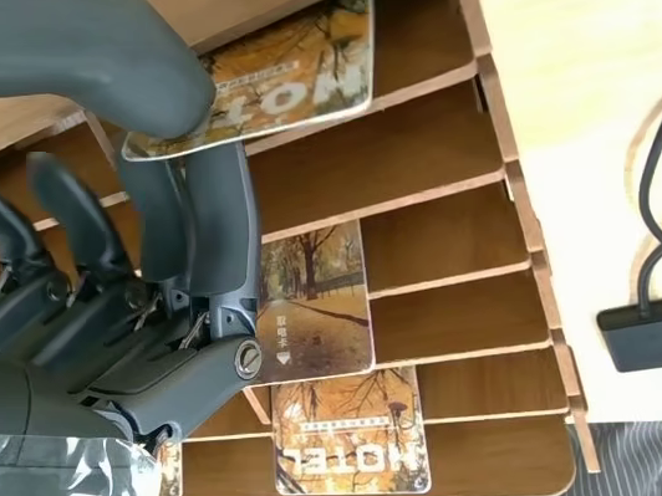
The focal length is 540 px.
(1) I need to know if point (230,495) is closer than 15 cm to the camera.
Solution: Nope.
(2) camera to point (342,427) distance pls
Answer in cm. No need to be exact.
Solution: 17 cm.
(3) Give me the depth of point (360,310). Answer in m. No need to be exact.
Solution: 0.14 m.
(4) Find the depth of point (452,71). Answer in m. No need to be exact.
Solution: 0.12 m.
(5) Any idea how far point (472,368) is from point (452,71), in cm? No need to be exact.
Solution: 9 cm.
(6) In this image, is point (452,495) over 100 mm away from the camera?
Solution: Yep.
